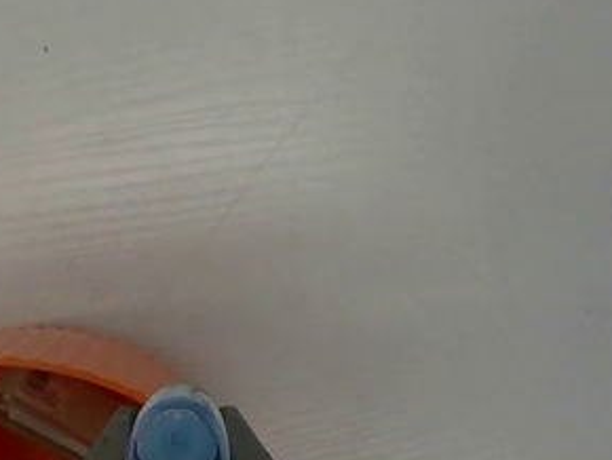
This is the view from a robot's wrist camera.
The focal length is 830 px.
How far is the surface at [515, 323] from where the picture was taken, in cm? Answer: 29.2 centimetres.
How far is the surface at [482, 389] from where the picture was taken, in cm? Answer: 29.0 centimetres.
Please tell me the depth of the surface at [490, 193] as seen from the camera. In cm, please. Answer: 29.0 centimetres.
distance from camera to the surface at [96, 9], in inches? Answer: 10.5 inches.
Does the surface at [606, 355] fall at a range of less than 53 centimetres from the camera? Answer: Yep.
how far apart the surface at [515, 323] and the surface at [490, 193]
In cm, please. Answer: 4.5 centimetres.
